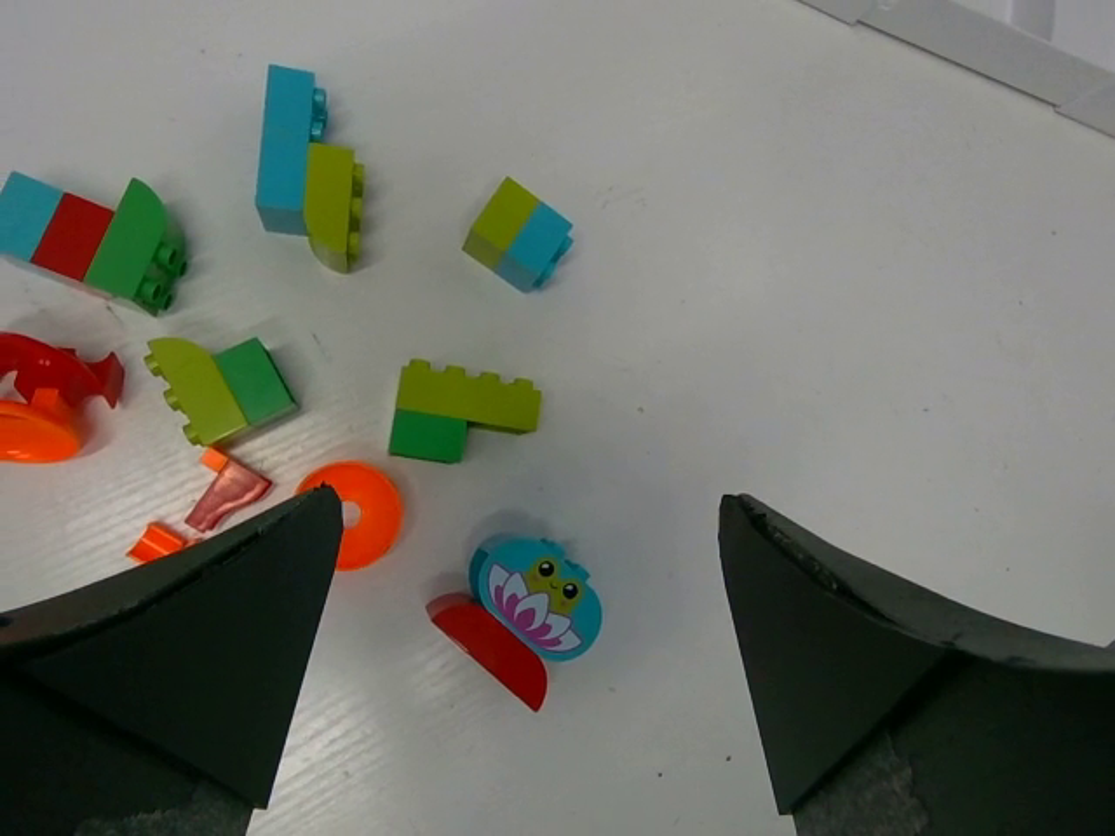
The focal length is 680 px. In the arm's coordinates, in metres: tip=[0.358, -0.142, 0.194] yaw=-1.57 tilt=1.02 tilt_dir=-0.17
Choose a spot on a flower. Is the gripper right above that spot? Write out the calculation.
Flower: at (540, 598)
Spot straight below the gripper: (446, 502)
Gap right in the picture ≈ 0.040 m
Gap up in the picture ≈ -0.042 m
Picture right, in the arm's axes = (cos(yaw), sin(yaw)) = (cos(-1.57), sin(-1.57)) = (0.001, -1.000)
Picture up, in the arm's axes = (-sin(yaw), cos(yaw)) = (1.000, 0.001)
Move = gap right × picture right + gap up × picture up = 0.040 × (0.001, -1.000) + (-0.042) × (1.000, 0.001) = (-0.042, -0.040) m
Goal = tip + move = (0.358, -0.142) + (-0.042, -0.040) = (0.316, -0.182) m
Distance to move = √((-0.042)² + (-0.040)²) = 0.058 m
Lined up (within 0.02 m)? 0.058 ≥ 0.02, so no
